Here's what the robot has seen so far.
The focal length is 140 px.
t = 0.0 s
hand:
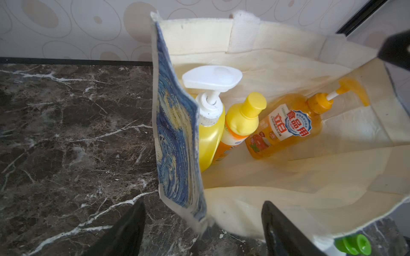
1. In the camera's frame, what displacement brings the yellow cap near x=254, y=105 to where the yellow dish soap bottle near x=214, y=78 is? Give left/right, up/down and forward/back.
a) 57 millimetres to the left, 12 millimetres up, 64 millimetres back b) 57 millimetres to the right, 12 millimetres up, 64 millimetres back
a
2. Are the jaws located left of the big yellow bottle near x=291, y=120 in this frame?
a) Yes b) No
a
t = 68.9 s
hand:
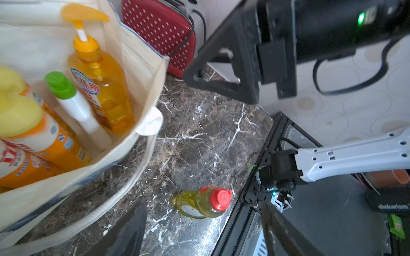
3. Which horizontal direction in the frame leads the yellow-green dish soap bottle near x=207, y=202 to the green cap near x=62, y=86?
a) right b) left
b
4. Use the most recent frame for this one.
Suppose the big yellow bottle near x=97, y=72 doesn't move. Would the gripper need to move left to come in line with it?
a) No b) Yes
b
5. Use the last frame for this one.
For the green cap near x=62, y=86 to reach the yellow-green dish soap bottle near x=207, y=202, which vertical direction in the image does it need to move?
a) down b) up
a
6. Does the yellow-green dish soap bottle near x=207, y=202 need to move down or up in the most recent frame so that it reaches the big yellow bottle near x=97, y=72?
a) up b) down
a
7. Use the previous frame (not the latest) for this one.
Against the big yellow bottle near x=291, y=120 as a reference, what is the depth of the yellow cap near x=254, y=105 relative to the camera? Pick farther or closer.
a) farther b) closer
b
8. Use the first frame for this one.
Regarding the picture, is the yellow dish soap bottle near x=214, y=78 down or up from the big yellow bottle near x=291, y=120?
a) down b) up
b
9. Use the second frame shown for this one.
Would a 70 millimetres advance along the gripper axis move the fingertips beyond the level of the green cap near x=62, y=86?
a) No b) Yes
a
